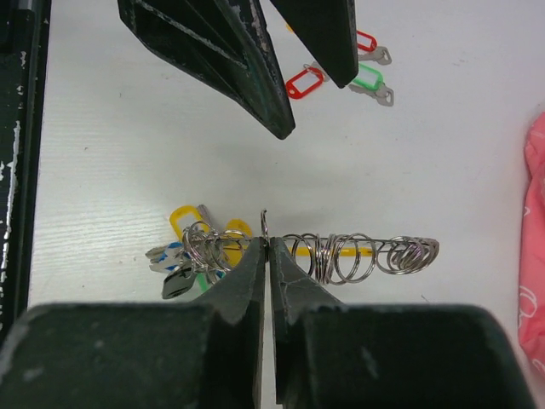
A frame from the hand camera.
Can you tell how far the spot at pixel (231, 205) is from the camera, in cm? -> Looks like 27.8 centimetres.
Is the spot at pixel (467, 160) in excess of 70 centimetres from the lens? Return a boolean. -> False
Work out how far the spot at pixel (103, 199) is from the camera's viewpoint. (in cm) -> It's about 25.6 centimetres away.
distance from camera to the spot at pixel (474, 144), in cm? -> It's 36.5 centimetres away.
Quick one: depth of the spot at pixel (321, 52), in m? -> The spot at pixel (321, 52) sits about 0.167 metres away.
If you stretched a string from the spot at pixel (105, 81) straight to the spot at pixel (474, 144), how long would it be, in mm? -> 381 millimetres or so.
